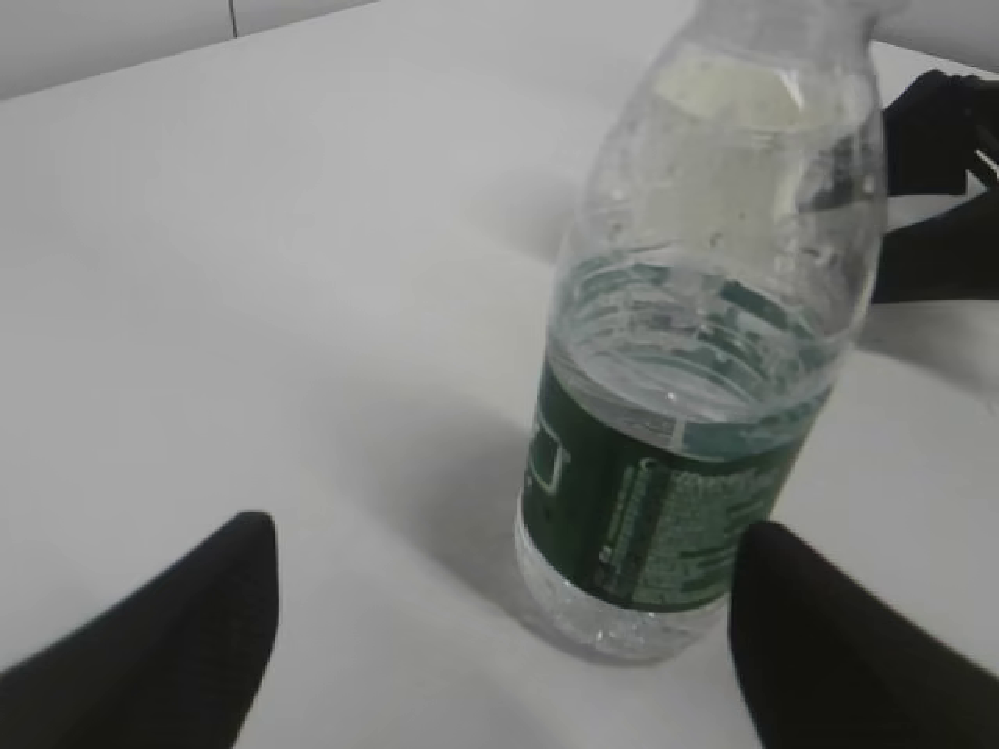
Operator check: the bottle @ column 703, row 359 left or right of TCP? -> Right.
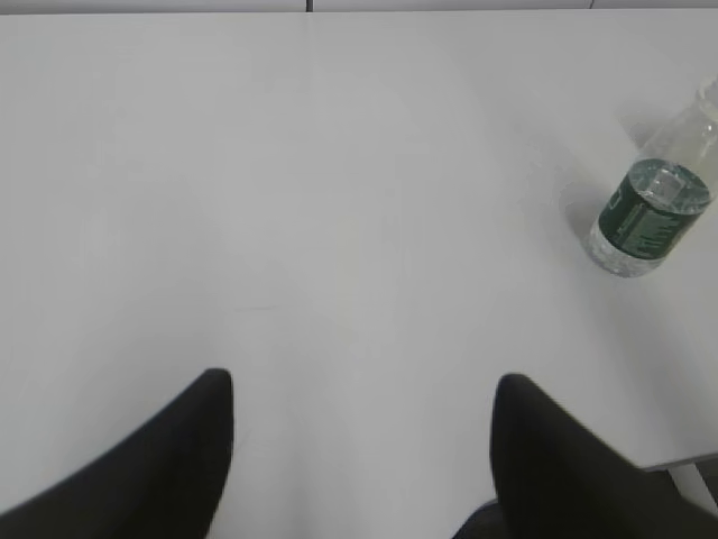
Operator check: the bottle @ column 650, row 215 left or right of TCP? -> Right.
